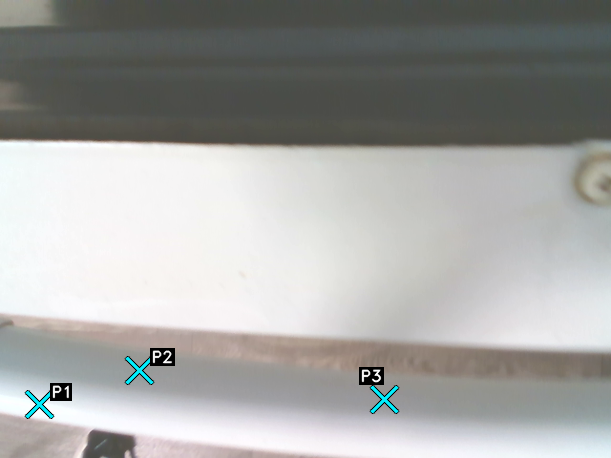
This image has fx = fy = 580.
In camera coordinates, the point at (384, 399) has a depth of eighteen centimetres.
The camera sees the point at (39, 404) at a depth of eighteen centimetres.
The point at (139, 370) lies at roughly nineteen centimetres from the camera.
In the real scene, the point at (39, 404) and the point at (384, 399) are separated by eleven centimetres, point to point.
